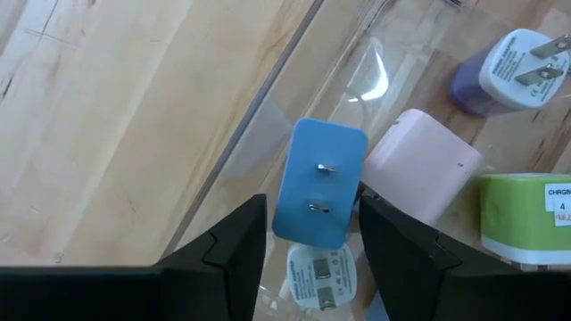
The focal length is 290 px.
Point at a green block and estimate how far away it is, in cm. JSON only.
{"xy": [526, 214], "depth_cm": 12.9}
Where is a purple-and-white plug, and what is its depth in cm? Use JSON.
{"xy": [508, 72], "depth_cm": 12.5}
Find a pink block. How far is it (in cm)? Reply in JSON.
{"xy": [419, 169], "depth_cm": 13.2}
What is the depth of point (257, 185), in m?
0.17
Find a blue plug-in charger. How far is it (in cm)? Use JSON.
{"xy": [318, 182], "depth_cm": 10.9}
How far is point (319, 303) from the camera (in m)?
0.13
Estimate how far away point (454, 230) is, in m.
0.17
